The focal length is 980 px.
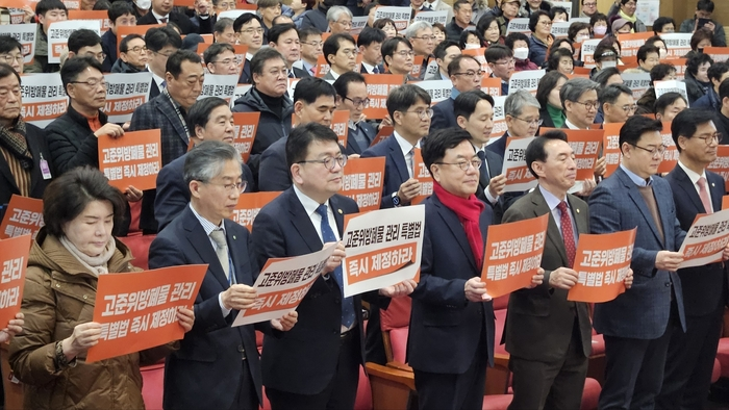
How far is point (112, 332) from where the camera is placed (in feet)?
10.6

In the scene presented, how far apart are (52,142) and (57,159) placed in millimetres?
143

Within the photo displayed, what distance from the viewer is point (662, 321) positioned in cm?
497

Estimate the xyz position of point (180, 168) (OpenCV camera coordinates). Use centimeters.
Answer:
(-86, -17, 459)

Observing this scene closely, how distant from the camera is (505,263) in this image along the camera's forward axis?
415 cm

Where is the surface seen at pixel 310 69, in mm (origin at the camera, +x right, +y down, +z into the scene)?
(-486, -1230, 8867)

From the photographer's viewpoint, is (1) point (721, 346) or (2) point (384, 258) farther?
(1) point (721, 346)

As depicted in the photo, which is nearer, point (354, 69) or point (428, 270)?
point (428, 270)

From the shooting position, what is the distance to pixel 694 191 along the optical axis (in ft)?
18.3

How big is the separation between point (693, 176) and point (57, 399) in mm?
3797

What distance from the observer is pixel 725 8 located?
15336 millimetres

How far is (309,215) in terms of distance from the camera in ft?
13.4

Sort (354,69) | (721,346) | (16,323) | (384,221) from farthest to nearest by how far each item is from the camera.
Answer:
(354,69), (721,346), (384,221), (16,323)

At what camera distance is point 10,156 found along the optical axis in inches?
206

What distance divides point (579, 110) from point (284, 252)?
3465 millimetres

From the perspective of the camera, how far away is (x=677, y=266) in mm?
4867

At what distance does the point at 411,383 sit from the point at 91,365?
1852mm

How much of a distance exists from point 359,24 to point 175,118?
619 cm

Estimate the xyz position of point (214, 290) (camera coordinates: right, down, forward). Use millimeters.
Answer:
(-565, 323, 3680)

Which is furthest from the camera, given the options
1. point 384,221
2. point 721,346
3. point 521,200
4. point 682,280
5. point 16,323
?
point 721,346

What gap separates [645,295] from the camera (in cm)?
496

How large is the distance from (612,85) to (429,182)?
247cm
